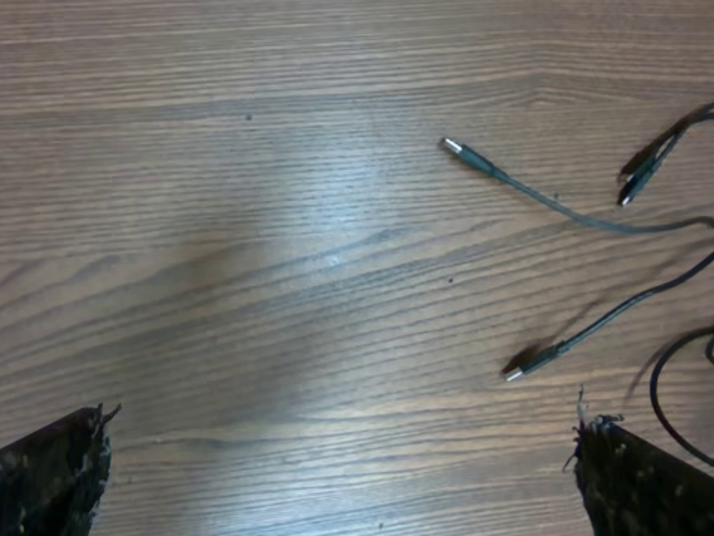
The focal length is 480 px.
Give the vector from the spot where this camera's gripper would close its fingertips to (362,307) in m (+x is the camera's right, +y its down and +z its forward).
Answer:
(0.006, -0.007, 0.237)

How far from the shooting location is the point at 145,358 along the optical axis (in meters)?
0.310

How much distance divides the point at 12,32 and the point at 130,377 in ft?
0.737

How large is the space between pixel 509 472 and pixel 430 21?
1.074ft

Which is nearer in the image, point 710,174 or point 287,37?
point 287,37

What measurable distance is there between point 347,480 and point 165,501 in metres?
0.121

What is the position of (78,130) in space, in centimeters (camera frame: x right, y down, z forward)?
(-17.4, -8.6, 29.8)

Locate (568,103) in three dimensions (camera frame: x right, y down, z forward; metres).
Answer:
(0.154, -0.120, 0.352)

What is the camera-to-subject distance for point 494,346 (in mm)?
350

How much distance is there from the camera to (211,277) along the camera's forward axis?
315mm

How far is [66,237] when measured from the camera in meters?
0.299

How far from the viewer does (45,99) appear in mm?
294

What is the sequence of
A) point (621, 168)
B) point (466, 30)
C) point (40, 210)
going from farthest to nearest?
1. point (621, 168)
2. point (466, 30)
3. point (40, 210)

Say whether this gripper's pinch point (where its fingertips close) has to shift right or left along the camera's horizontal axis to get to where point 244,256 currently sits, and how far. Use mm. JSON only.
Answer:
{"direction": "left", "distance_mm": 72}

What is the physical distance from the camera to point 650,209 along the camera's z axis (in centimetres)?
36.7

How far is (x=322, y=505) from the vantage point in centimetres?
33.3

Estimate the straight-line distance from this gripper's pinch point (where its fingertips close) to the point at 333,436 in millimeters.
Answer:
252

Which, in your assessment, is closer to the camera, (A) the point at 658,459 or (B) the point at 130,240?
(A) the point at 658,459

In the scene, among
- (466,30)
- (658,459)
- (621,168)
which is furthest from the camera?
(621,168)

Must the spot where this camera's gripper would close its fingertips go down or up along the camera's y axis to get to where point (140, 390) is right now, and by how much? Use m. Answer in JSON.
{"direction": "down", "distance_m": 0.046}

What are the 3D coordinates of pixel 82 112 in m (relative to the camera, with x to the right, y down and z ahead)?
(-0.172, -0.097, 0.298)

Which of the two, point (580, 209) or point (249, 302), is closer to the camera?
point (249, 302)

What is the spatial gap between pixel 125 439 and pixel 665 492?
318 millimetres

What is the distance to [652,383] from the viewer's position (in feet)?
1.221

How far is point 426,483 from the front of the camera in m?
0.345

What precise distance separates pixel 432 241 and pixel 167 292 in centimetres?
18.0

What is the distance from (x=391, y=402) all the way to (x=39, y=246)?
9.87 inches
